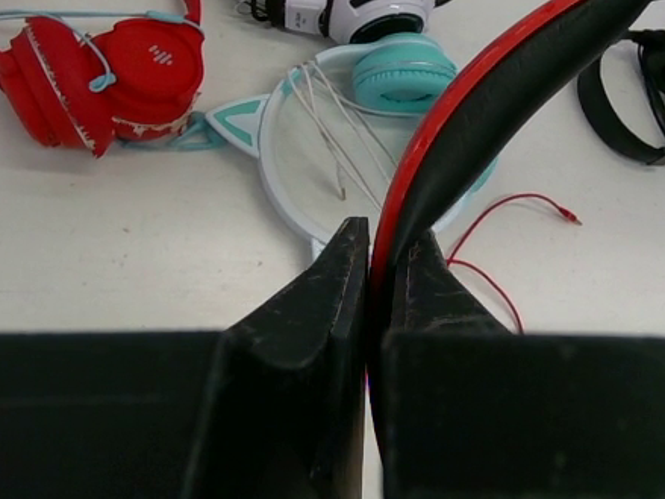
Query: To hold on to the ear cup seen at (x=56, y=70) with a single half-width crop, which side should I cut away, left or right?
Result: Right
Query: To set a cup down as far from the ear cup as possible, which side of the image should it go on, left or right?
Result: Right
